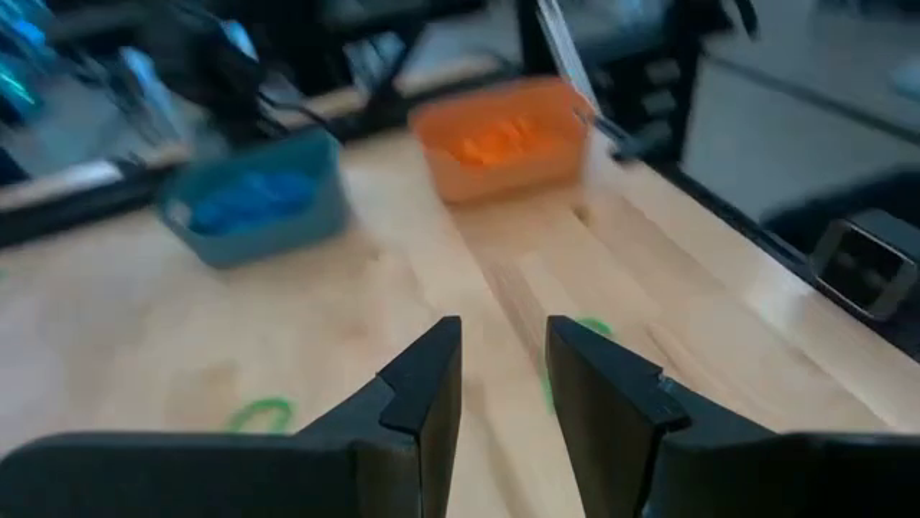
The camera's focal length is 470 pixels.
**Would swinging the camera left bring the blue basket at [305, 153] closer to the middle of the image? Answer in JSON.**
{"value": "yes"}

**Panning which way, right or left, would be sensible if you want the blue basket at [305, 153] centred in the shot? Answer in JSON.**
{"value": "left"}

